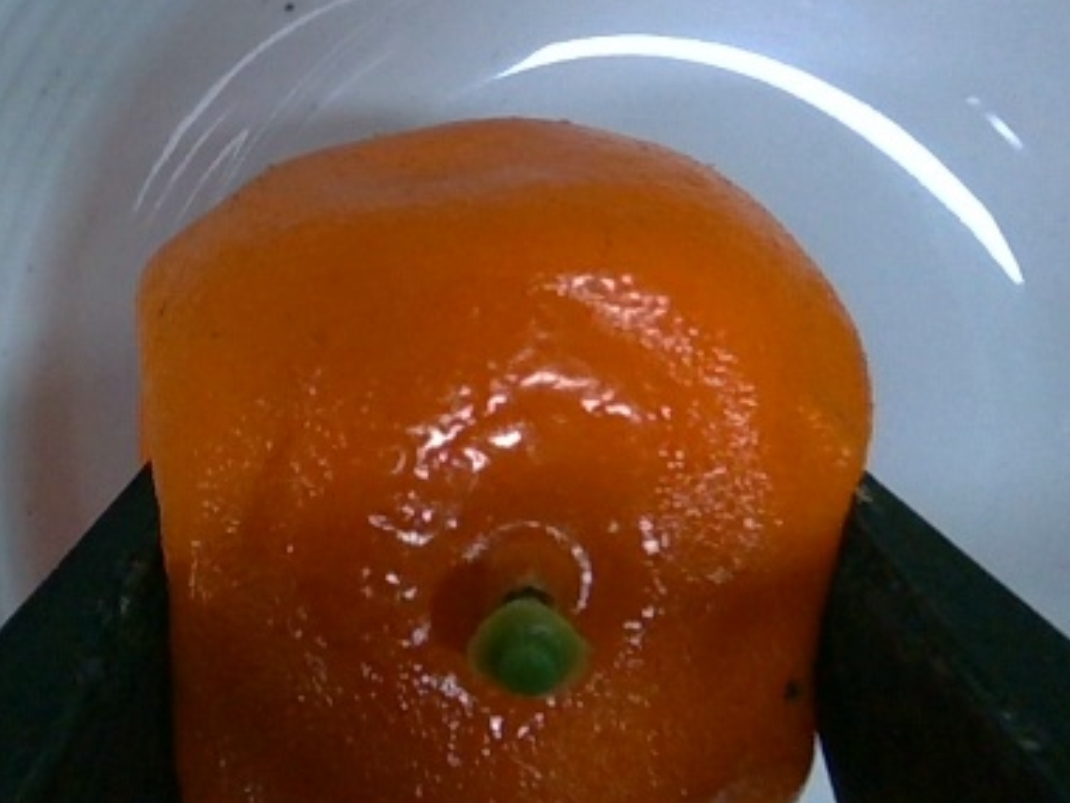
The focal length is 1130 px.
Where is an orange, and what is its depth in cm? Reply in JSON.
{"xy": [474, 370], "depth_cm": 7.8}
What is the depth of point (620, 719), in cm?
7.9
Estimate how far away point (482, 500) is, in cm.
7.8
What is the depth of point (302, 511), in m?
0.077
